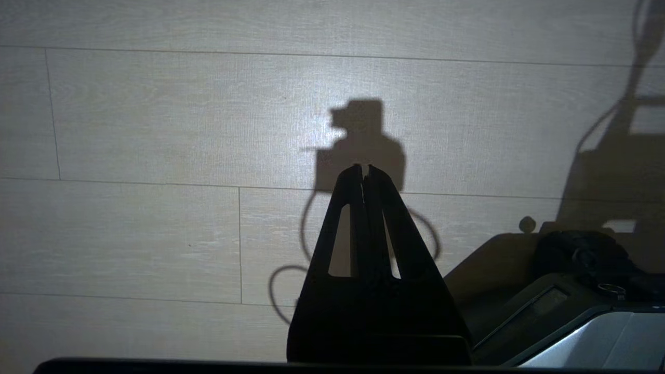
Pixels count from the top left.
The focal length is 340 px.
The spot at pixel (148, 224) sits 0.538m from the camera.
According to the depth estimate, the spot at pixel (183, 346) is 0.576m from the camera.
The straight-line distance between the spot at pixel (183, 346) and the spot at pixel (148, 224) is 0.221m.
